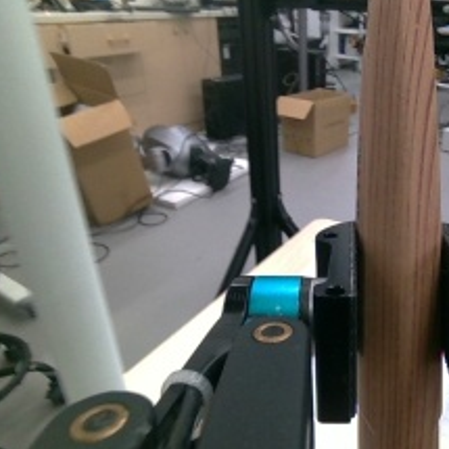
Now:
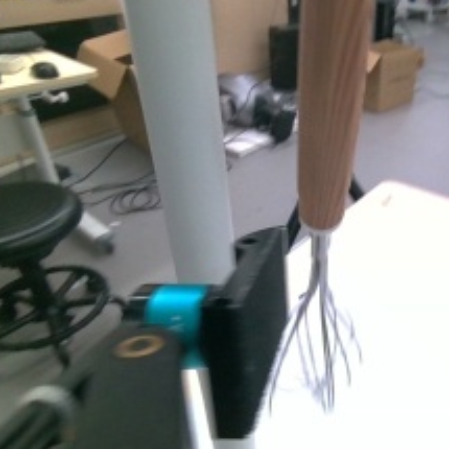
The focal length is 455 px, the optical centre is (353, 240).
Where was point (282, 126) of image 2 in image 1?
[219, 175]
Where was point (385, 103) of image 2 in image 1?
[321, 147]
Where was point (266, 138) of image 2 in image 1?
[202, 188]
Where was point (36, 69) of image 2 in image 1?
out of view
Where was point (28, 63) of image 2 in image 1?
out of view
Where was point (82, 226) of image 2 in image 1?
out of view
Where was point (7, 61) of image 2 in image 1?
out of view
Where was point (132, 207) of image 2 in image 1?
hidden
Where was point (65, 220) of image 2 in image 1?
out of view
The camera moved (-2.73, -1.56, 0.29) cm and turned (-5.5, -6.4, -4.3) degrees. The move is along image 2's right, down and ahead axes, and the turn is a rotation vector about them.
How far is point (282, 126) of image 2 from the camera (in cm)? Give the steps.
Same point in image 1: (219, 175)
Lens distortion: small
Corrected for the turn = (219, 175) rotated by (5.5, 6.4, 4.3) degrees = (277, 124)
Shift in x = 277 − 282 = -5 px, too small to triangulate
Estimated depth ≈ 244.7 cm
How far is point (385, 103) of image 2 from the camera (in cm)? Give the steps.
Same point in image 1: (321, 147)
Lens distortion: small
Corrected for the turn = (321, 147) rotated by (5.5, 6.4, 4.3) degrees = (381, 100)
Shift in x = 381 − 385 = -4 px, too small to triangulate
Estimated depth ≈ 298.9 cm
